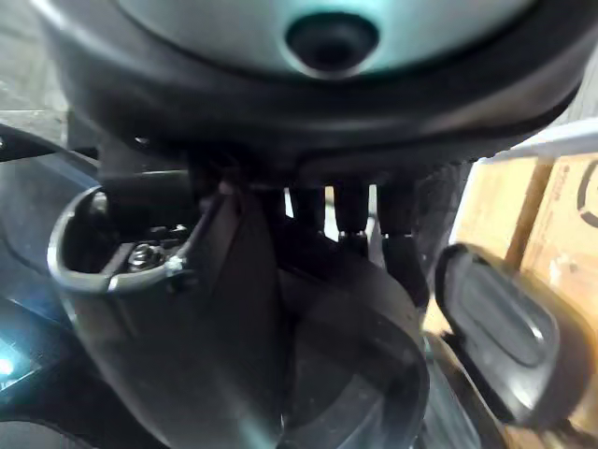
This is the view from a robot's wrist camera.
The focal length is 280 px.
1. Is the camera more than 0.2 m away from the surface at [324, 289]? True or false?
false
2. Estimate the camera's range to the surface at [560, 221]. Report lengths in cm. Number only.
31.4
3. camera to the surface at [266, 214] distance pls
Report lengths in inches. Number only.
3.5
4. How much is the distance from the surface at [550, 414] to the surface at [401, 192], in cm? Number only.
32.3
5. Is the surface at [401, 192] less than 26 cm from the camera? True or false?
true
